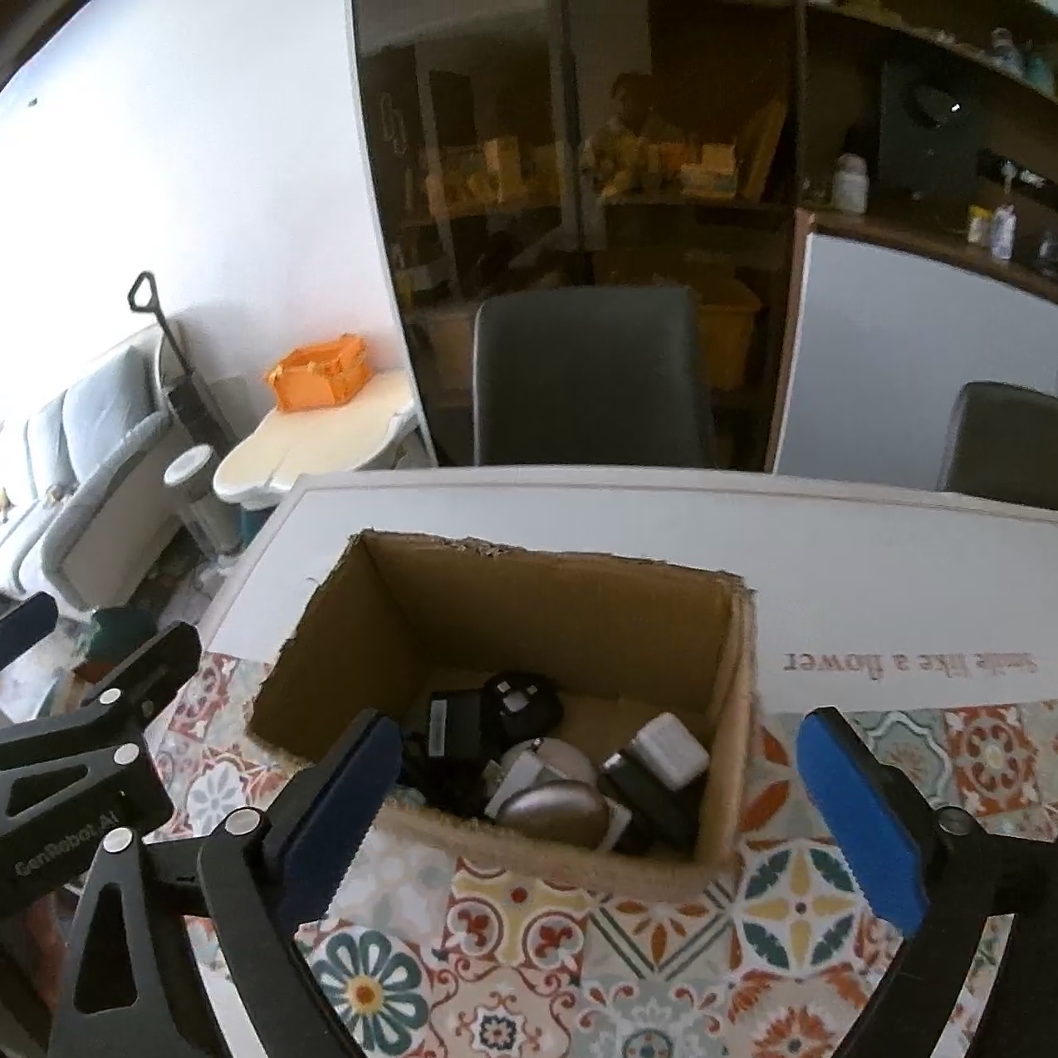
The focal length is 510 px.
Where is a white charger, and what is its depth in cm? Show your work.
Location: (668, 751)
Edges: (652, 771), (690, 733)
Apparent span = √((690 - 652)² + (771 - 733)²) = 54 px
Real span ≈ 3.2 cm
Depth = focal length · real span / apparent span = 510 · 3.2 / 54 = 30.2 cm
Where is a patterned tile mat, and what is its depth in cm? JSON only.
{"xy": [799, 897], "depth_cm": 26.5}
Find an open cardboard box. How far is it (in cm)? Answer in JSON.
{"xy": [557, 614], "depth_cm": 30.6}
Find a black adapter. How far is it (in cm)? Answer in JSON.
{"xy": [521, 697], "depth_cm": 34.3}
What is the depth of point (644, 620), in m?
0.292
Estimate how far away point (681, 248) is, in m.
0.928
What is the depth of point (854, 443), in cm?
96.7
